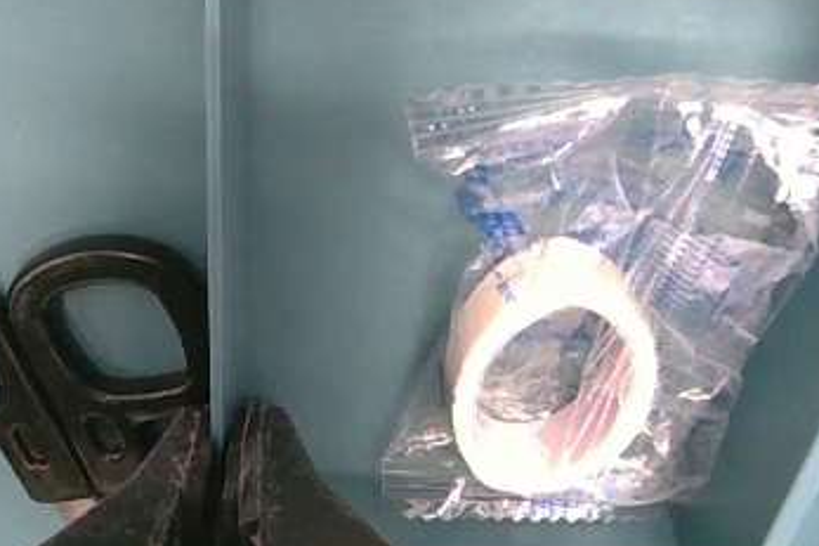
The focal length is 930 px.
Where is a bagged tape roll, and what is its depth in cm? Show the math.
Position in the image: (555, 452)
Edge pixels: (452, 418), (646, 321)
Span in pixels = sqrt((646 - 452)^2 + (418 - 321)^2) = 217 px
Actual span ≈ 3.1 cm
Distance from the camera = focal length * actual span / span in pixels = 930 * 3.1 / 217 = 13.3 cm
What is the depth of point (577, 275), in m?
0.126
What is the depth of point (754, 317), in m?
0.128
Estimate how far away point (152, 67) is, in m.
0.122
